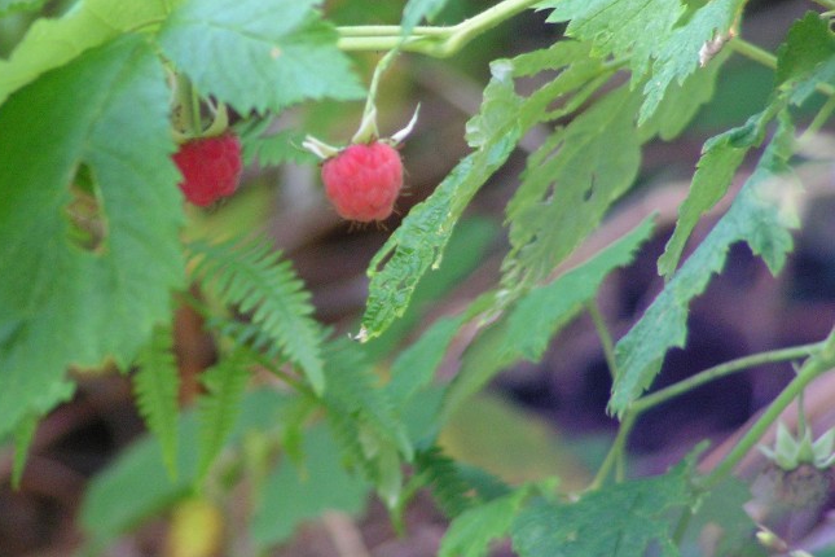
A grasp on the red raspberry fruit near [364, 181] requires a jaw opening of about 1.5 cm.
The distance from the camera to the fern leaflet near [264, 298] is 32.1 cm.
Side to side, the width of the green stem near [684, 389] is about 0.2 cm.
When the green stem near [684, 389] and the green leaf near [42, 258] are compared by distance to the camera, the closer is the green leaf.
